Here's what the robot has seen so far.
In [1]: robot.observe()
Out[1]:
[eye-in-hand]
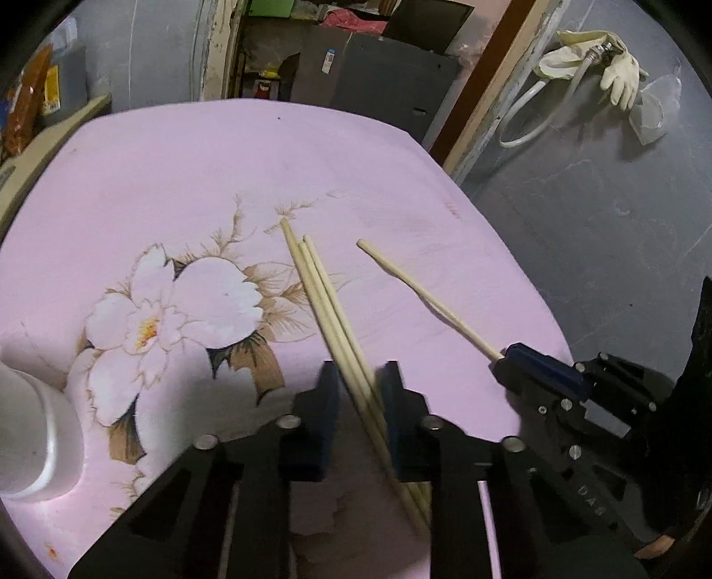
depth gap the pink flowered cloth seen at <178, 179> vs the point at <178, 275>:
3.3 centimetres
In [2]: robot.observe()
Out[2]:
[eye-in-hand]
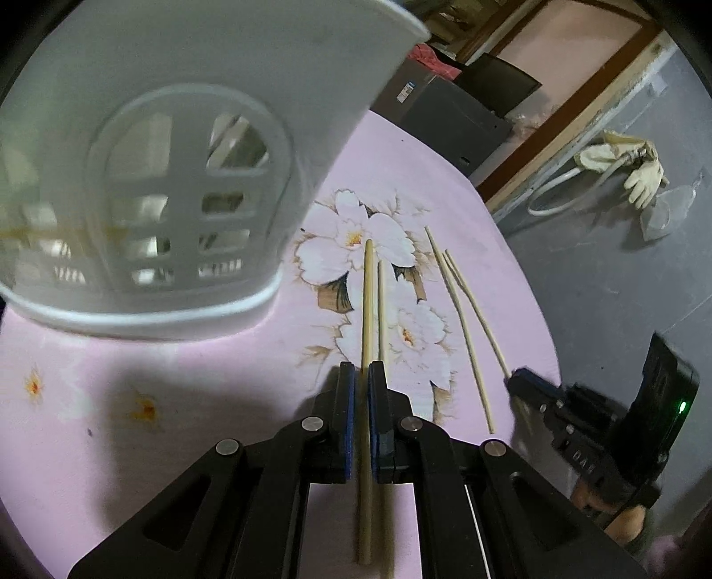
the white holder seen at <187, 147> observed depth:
3.7 centimetres
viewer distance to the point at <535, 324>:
28.1 centimetres
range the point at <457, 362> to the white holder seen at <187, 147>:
19.2 centimetres
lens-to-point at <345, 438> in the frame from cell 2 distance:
7.3 centimetres
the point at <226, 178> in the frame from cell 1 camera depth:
16.5 centimetres
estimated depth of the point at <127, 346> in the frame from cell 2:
8.5 centimetres
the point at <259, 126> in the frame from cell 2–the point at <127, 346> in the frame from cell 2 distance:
10.5 centimetres
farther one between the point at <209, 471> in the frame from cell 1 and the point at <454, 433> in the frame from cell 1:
The point at <454, 433> in the frame from cell 1
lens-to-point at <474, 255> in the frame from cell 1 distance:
20.1 centimetres
